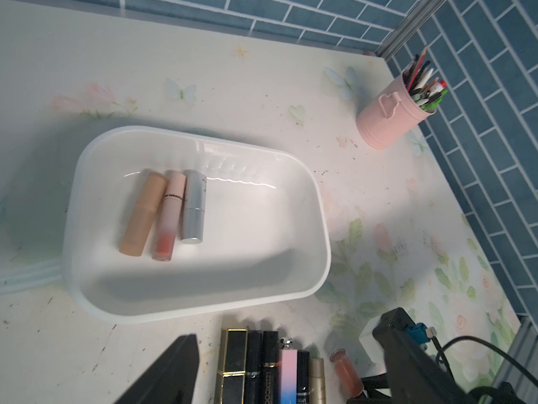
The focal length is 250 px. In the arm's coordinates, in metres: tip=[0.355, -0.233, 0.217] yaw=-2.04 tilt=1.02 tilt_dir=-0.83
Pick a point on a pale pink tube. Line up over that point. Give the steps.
Pale pink tube: at (167, 227)
Spot straight below the gripper: (189, 330)
Offset right in the picture: about -0.040 m
Offset up in the picture: about 0.090 m
Picture right, in the arm's axes = (cos(yaw), sin(yaw)) = (cos(-2.04), sin(-2.04)) = (-0.452, -0.892)
Picture up, in the arm's axes = (-sin(yaw), cos(yaw)) = (0.892, -0.452)
Move = offset right * picture right + offset up * picture up = -0.040 * (-0.452, -0.892) + 0.090 * (0.892, -0.452) = (0.098, -0.005) m
Target = tip + move = (0.355, -0.233) + (0.098, -0.005) = (0.453, -0.238) m
Length of the move = sqrt(0.098^2 + (-0.005)^2) = 0.098 m
Lined up to begin with (within 0.02 m)? 0.098 >= 0.02, so no
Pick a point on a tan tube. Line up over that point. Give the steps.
Tan tube: at (154, 186)
Spot straight below the gripper: (189, 330)
Offset right in the picture: about -0.060 m
Offset up in the picture: about 0.130 m
Picture right, in the arm's axes = (cos(yaw), sin(yaw)) = (cos(-2.04), sin(-2.04)) = (-0.452, -0.892)
Picture up, in the arm's axes = (-sin(yaw), cos(yaw)) = (0.892, -0.452)
Move = offset right * picture right + offset up * picture up = -0.060 * (-0.452, -0.892) + 0.130 * (0.892, -0.452) = (0.143, -0.005) m
Target = tip + move = (0.355, -0.233) + (0.143, -0.005) = (0.498, -0.238) m
Length of the move = sqrt(0.143^2 + (-0.005)^2) = 0.143 m
Lined up to begin with (within 0.02 m)? 0.143 >= 0.02, so no
